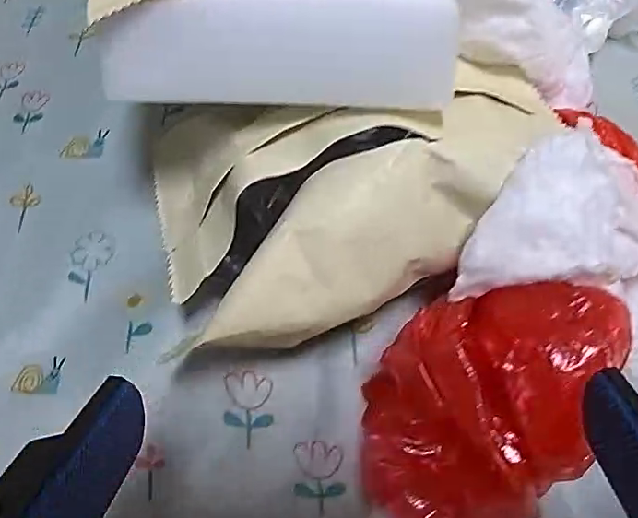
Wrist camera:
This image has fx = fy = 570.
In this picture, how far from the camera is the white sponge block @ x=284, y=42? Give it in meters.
0.141 meters.
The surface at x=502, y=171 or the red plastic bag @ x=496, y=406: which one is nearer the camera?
The red plastic bag @ x=496, y=406.
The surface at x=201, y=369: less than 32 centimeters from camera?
Yes.
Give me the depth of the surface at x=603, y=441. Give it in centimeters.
9.8 centimeters.
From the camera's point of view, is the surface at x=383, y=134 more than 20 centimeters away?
No.
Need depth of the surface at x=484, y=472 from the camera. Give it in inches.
4.9 inches.
